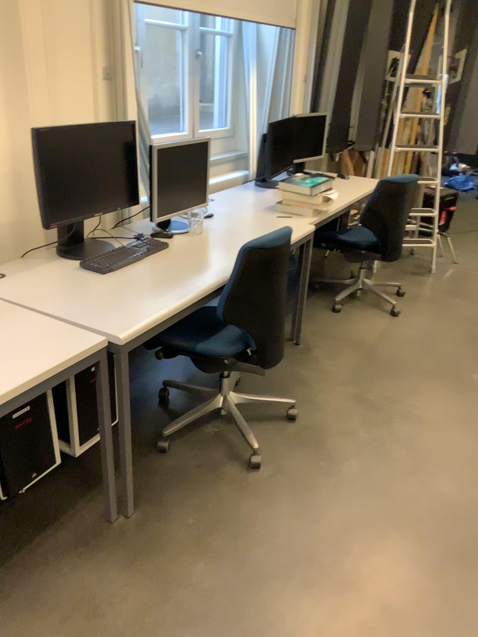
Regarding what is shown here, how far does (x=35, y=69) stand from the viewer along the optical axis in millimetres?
2068

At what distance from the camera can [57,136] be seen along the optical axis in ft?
6.25

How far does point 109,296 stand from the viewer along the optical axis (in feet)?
6.11

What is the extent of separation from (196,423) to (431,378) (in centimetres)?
132

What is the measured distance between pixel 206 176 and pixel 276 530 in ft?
6.41

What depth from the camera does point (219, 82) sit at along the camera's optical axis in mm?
4461

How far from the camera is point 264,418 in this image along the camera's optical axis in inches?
96.2

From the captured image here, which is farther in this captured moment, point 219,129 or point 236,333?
point 219,129

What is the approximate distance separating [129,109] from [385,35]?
2620 mm

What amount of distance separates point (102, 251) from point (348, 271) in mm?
2504

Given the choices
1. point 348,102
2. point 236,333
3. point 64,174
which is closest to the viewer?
point 64,174

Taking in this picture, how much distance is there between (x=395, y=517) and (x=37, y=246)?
1.85m

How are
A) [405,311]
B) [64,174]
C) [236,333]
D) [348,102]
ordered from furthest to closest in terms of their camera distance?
[348,102] → [405,311] → [236,333] → [64,174]

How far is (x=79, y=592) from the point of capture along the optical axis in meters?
1.60

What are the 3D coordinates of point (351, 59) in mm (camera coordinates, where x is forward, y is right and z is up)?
(4207, 902, 2011)

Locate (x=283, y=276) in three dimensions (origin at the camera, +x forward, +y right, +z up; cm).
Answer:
(205, 18, 14)

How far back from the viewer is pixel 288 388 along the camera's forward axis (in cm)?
272

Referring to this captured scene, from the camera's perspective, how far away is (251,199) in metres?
3.33

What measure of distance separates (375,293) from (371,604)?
2594mm

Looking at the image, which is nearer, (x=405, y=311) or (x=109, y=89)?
(x=109, y=89)

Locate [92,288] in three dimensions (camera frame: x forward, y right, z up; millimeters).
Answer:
(1914, -530, 83)

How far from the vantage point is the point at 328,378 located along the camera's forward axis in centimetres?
283

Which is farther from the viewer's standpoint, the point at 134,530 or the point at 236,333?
the point at 236,333
